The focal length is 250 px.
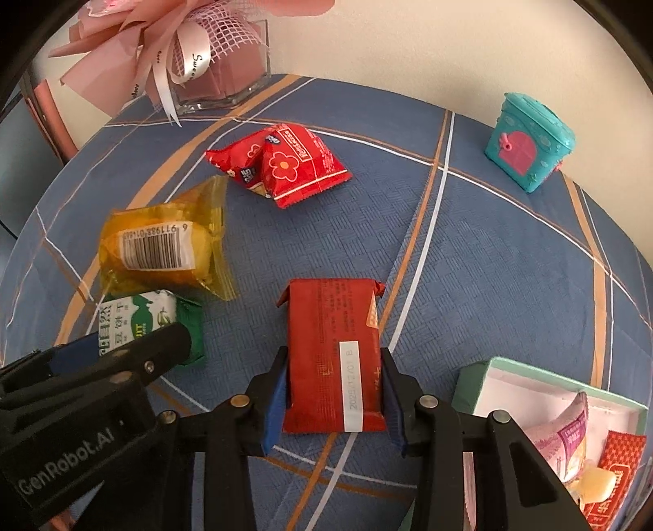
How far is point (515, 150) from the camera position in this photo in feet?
0.553

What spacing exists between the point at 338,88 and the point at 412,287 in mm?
286

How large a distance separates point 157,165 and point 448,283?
0.277 metres

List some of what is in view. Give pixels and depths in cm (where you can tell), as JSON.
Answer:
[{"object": "pale green box", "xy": [469, 387], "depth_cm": 10.1}, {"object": "glass vase", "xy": [220, 65]}, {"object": "teal toy box", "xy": [526, 143]}, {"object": "dark red snack pack", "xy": [330, 326], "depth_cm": 10.6}]

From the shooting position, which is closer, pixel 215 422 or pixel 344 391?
pixel 215 422

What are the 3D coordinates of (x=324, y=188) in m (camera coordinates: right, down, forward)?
(-0.004, -0.063, 0.151)

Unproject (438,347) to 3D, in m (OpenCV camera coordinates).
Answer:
(0.059, 0.033, 0.126)

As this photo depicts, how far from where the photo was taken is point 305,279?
0.373ft

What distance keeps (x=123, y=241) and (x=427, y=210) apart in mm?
195

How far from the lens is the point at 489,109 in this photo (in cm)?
21.8

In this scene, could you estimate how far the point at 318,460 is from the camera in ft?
0.340

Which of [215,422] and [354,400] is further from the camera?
[354,400]

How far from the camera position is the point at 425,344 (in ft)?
0.417

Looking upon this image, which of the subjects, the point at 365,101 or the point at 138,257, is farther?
the point at 365,101

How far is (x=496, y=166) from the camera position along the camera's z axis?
0.196 m

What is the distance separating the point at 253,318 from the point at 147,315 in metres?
0.059

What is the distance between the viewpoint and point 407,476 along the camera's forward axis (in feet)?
0.325

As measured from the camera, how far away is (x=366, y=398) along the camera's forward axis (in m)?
0.094
